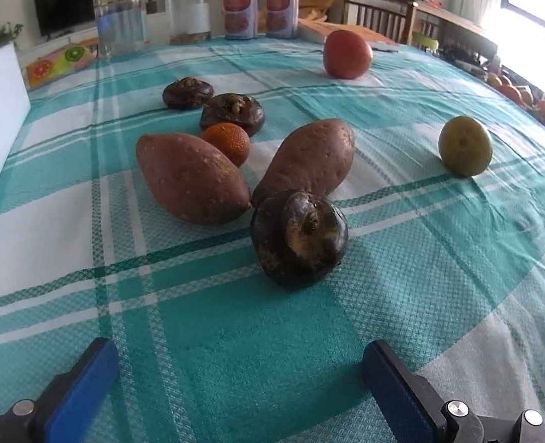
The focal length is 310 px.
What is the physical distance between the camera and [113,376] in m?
0.091

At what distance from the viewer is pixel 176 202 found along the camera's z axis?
0.137 m

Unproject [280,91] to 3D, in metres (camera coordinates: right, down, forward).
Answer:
(0.010, -0.133, 0.297)

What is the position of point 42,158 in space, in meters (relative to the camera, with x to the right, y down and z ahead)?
(-0.185, -0.058, 0.199)

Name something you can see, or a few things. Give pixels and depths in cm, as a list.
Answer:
- teal checked tablecloth [242, 365]: 10.5 cm

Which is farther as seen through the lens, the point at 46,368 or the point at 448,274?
the point at 448,274

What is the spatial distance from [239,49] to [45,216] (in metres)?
0.405

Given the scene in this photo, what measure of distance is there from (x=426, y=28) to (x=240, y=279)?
10.714ft

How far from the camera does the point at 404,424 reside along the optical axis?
71 millimetres

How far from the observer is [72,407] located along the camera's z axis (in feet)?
0.203

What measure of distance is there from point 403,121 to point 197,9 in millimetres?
411

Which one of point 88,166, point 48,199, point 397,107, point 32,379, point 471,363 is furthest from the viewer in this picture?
point 397,107

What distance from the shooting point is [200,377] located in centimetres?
10.0

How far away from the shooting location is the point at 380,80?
1.242ft

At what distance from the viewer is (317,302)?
0.416ft

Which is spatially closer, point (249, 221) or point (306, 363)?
point (306, 363)

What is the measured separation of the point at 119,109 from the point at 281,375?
0.277 metres

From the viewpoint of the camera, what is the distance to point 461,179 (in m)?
0.213
